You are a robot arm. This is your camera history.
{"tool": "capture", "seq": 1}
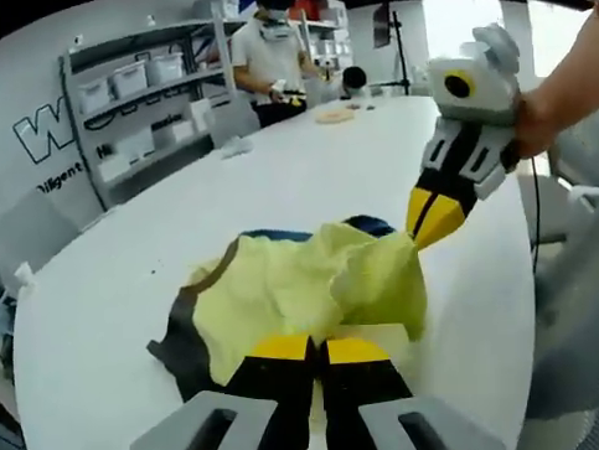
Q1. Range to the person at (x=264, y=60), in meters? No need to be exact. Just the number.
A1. 1.3

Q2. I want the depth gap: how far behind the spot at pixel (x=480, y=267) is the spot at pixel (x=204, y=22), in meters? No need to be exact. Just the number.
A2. 1.5

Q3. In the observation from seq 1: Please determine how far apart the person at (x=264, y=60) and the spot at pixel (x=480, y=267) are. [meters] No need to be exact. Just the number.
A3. 1.5

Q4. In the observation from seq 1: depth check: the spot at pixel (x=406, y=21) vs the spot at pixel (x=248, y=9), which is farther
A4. spot at pixel (x=406, y=21)

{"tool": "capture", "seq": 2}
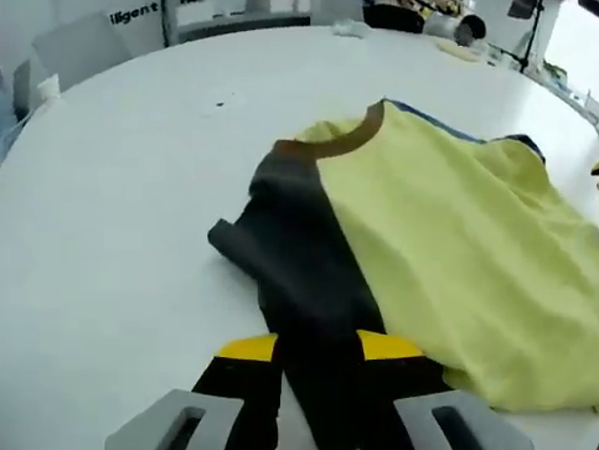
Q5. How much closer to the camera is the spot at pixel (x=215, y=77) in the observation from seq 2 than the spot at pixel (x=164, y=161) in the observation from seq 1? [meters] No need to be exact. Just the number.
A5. 2.0

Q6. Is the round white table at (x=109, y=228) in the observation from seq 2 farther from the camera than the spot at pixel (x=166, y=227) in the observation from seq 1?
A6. no

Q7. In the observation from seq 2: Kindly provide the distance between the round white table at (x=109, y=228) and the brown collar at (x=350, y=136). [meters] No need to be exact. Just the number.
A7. 0.2

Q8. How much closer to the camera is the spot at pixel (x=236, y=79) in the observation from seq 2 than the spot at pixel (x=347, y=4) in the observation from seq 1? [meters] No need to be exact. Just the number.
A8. 4.1

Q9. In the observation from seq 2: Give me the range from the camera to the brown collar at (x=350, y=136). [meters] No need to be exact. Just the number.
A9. 0.2

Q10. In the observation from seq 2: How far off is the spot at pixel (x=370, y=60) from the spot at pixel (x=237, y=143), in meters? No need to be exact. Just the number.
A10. 0.4

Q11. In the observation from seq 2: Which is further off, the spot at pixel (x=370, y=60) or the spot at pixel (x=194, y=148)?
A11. spot at pixel (x=370, y=60)

